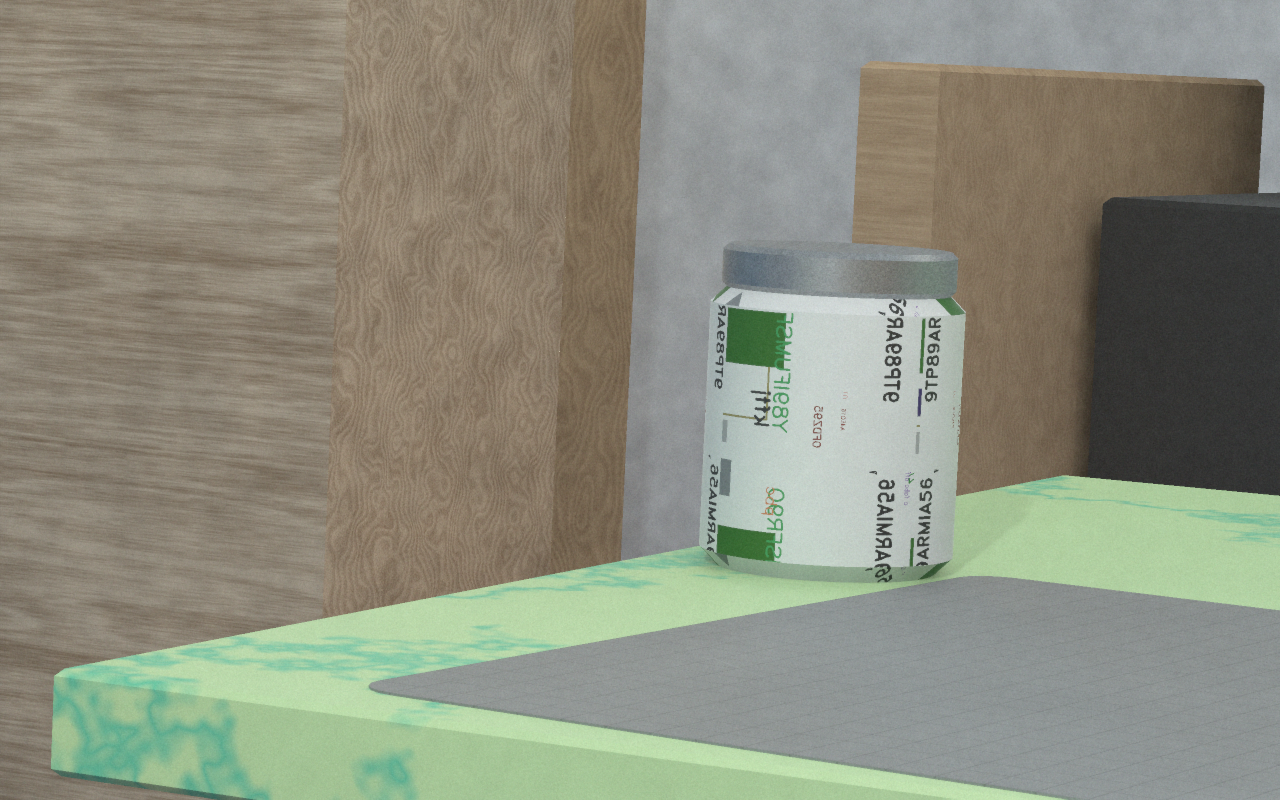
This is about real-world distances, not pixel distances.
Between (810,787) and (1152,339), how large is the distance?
1.416m

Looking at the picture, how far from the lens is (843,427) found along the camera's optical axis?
1.323m

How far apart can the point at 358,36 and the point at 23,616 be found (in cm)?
44.5

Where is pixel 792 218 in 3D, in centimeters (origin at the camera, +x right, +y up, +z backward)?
(14.7, 17.5, -388.0)

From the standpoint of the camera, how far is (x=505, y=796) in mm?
1015

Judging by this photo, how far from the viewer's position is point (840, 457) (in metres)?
1.324

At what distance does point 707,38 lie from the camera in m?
3.822

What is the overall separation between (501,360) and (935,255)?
4.397 feet

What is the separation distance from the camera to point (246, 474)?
250.9 centimetres

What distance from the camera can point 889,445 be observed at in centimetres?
132.7

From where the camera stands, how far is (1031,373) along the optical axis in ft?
7.624

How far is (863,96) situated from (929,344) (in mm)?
873

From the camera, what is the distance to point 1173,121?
250.1cm

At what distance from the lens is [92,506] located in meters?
2.565

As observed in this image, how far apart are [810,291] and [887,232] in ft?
2.857

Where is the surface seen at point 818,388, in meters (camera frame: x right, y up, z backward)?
(0.059, 0.004, -1.322)

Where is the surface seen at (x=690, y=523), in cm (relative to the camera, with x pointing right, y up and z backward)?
(4.9, -11.9, -386.4)

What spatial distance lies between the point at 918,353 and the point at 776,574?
8.7 cm
